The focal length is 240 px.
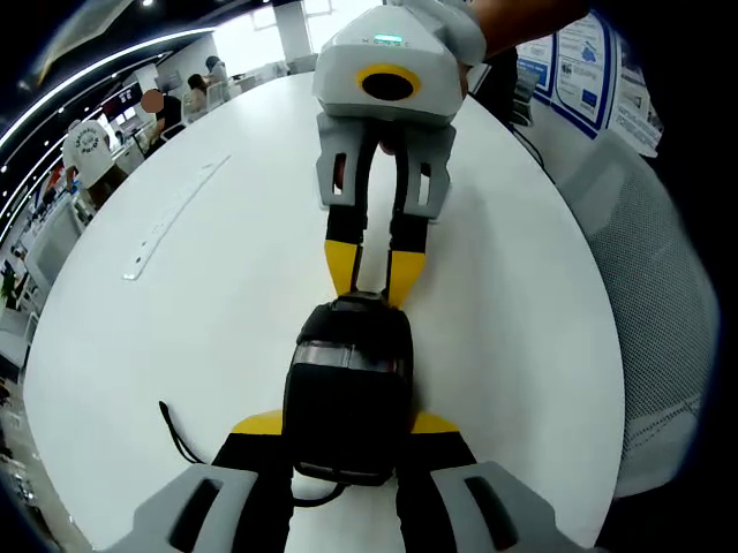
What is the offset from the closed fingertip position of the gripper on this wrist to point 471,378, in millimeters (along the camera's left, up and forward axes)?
(-77, -1, 32)

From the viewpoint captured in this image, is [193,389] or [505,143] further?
[505,143]

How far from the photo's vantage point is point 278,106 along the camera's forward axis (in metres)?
0.551

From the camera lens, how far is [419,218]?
143 mm

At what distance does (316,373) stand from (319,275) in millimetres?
135

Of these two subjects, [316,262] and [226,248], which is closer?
[316,262]

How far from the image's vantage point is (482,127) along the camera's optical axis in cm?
37.0

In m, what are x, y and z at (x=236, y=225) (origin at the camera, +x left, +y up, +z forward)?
(0.135, 0.076, 0.253)

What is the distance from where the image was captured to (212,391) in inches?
6.18

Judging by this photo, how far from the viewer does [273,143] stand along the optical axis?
374 mm

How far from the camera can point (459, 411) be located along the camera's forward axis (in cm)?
13.7

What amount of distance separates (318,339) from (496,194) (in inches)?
11.10

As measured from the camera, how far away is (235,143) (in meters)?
0.414

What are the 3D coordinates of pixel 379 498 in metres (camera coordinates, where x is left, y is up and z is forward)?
(-0.016, -0.130, 0.112)

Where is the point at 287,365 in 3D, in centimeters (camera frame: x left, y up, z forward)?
(4.7, -5.3, 16.5)

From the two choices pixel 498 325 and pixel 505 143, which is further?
pixel 505 143

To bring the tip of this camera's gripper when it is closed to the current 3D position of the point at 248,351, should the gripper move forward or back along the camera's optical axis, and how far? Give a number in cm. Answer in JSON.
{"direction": "forward", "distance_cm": 5.7}

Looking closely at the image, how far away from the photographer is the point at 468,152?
0.992ft

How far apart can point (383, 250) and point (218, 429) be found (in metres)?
0.200

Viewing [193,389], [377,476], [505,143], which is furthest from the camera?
[505,143]

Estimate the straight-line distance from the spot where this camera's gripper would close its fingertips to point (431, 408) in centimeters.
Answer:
5.6

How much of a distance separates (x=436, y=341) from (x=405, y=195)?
0.101 metres

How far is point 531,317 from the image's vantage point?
16.3 cm

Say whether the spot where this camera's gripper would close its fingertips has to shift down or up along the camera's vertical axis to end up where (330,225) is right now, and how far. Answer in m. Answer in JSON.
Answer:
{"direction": "up", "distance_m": 0.100}

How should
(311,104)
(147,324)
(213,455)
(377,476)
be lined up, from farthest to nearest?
1. (311,104)
2. (147,324)
3. (213,455)
4. (377,476)

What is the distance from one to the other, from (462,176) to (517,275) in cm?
15.5

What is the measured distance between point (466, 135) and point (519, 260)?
0.295m
